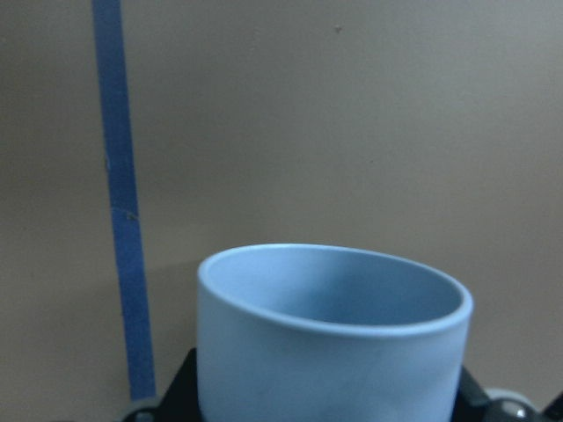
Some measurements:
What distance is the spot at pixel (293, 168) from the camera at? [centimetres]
17.3 centimetres
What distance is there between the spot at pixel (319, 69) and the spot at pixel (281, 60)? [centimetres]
1.7 centimetres
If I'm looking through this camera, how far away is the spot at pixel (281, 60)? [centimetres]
16.8 centimetres
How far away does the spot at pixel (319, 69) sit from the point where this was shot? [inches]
6.8 inches
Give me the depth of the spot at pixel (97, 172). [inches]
6.0 inches
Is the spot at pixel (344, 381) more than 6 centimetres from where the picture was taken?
yes
